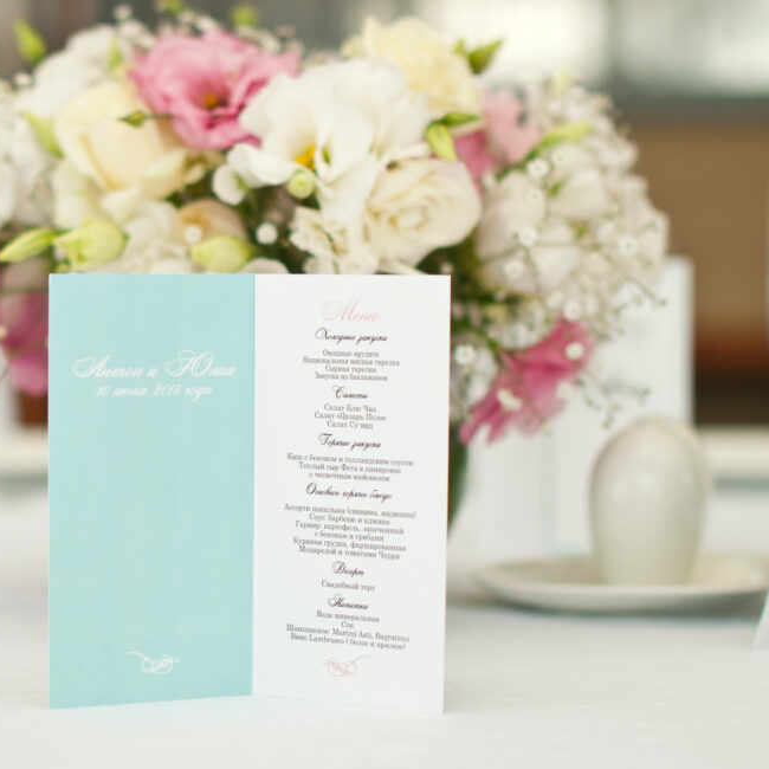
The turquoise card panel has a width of 9 centimeters.
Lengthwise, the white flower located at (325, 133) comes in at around 11 centimeters.
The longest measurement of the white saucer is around 16 centimeters.
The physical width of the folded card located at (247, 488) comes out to 19 centimeters.
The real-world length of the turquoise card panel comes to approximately 20 centimeters.
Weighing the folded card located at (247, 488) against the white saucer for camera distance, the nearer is the folded card.
